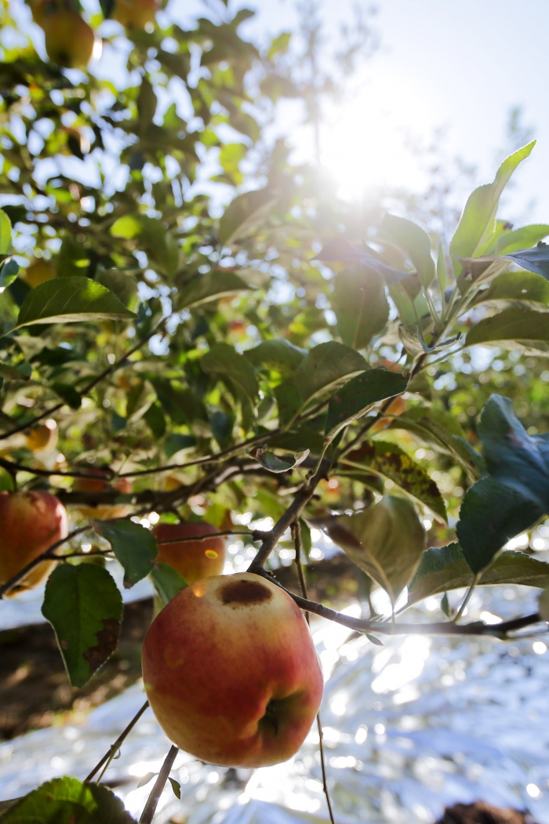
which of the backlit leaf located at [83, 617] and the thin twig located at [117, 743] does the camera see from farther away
backlit leaf
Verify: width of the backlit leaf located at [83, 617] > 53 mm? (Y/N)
N
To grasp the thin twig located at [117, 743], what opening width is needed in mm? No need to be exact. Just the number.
3
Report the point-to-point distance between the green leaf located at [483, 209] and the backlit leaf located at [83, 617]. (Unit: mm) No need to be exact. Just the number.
280
